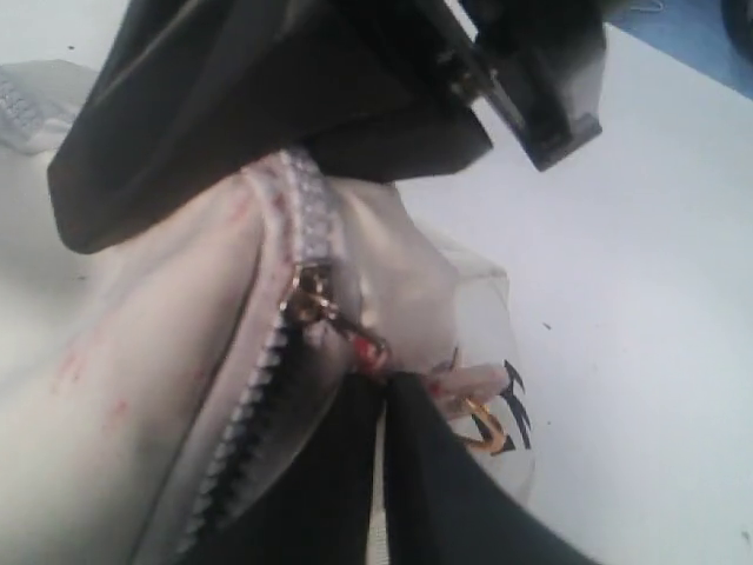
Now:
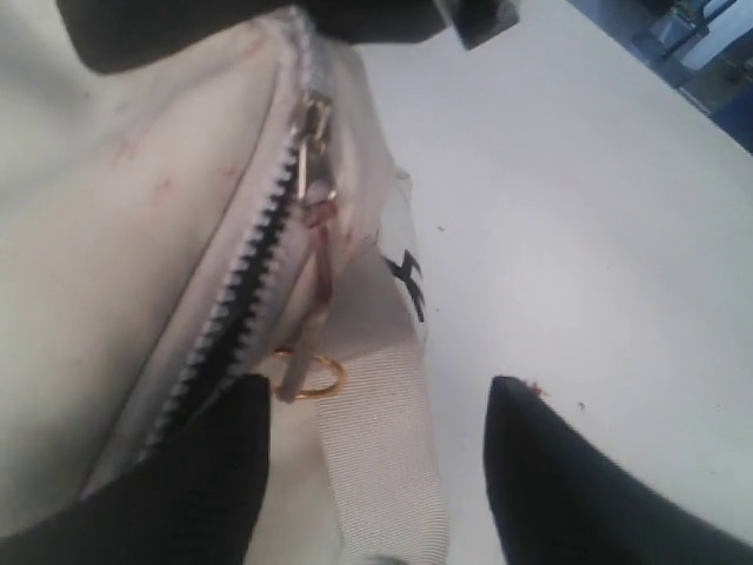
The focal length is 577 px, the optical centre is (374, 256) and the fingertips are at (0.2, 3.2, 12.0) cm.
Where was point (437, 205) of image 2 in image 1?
[541, 299]
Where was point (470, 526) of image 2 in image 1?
out of view
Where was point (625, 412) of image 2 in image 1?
out of view
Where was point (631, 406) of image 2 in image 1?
out of view
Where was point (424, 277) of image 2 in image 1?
[527, 391]
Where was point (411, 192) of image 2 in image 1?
[508, 291]
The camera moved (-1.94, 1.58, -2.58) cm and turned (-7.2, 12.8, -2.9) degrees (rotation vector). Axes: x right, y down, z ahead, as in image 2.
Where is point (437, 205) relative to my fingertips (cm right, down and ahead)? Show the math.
Same point in image 1: (541, 299)
Lens distortion: small
Without the rotation = (541, 299) rotated by (7.2, -12.8, 2.9) degrees = (407, 231)
Disparity in x = 407 - 437 = -30 px
Pixels from centre = 407 - 374 = 33 px
Depth = (focal length × move right - pixels from centre × move ahead) / disparity = (577 × (-1.94) - 33 × (-2.58)) / (-30) = (-1119.38 - (-85.14)) / (-30) = -1034.24 / (-30) = 34.5 cm
Right of the camera = (x - centre x) × depth / focal length = (437 - 374) × 34.5 / 577 = 3.8 cm
Down from the camera = (y - centre y) × depth / focal length = (205 - 256) × 34.5 / 577 = -3.0 cm
Offset = (right, down, depth) - fingertips = (3.8, -3.0, 34.5) - (0.2, 3.2, 12.0) = (3.6, -6.2, 22.5) cm
If I closed now, would that point be between the fingertips? no
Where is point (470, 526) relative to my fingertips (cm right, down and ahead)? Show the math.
Same point in image 1: out of view, so can't triangulate
Depth by eye ≈ 25.4 cm
Right of the camera ≈ 4.1 cm
Down from the camera ≈ 11.7 cm
Offset = (right, down, depth) - fingertips = (4.1, 11.7, 25.4) - (0.2, 3.2, 12.0) = (3.9, 8.5, 13.4) cm
If I closed now, would that point be between the fingertips? no
